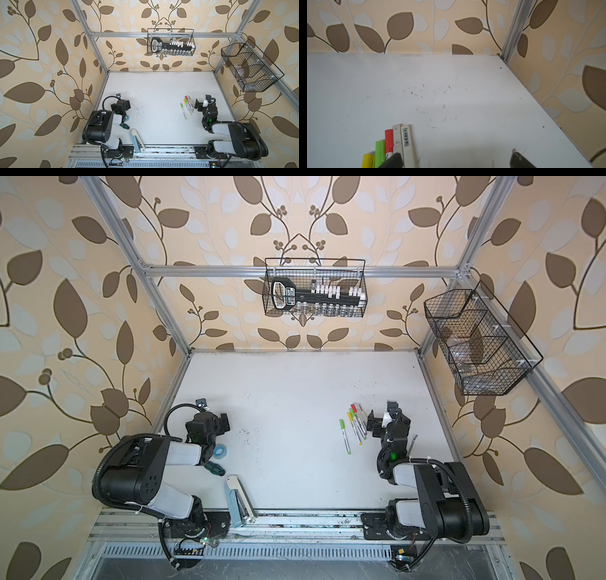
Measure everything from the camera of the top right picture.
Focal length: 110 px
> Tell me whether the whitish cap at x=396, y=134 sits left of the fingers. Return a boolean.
true
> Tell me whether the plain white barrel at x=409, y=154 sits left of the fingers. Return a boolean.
true
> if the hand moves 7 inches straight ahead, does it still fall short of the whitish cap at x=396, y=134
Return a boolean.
false
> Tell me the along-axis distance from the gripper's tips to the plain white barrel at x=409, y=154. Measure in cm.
Around 5.5 centimetres to go.
